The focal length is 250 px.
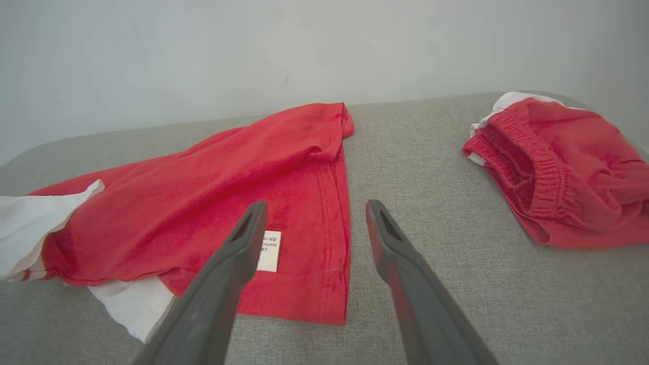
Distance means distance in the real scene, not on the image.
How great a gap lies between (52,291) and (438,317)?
332 mm

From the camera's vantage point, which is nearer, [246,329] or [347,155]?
[246,329]

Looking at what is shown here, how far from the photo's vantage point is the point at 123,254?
196mm

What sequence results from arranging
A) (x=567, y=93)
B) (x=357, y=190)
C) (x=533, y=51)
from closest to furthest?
1. (x=357, y=190)
2. (x=533, y=51)
3. (x=567, y=93)

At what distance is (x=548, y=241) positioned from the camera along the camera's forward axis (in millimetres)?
178

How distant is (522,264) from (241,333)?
0.712 feet

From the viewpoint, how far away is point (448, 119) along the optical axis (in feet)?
1.052

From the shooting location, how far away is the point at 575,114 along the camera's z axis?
23.4 centimetres

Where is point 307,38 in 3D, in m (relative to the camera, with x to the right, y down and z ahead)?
(-0.034, -0.300, 0.451)

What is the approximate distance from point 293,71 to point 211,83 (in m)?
0.181

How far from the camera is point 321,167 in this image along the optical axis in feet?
0.875

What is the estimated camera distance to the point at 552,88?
0.478m

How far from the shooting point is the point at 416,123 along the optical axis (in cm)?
32.2

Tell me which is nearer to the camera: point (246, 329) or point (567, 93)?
point (246, 329)

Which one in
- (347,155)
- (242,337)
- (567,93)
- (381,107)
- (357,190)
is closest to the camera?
(242,337)

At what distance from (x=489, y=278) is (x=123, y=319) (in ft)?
0.931

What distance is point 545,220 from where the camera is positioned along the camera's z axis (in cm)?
19.0

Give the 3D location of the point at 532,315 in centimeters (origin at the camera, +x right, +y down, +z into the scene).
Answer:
(14.2, 7.9, 16.2)

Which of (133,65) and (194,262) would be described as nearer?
(194,262)

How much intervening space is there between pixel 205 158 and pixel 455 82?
49.0 cm

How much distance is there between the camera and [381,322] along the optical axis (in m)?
0.172

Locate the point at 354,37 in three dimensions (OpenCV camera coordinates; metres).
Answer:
(0.053, -0.298, 0.445)
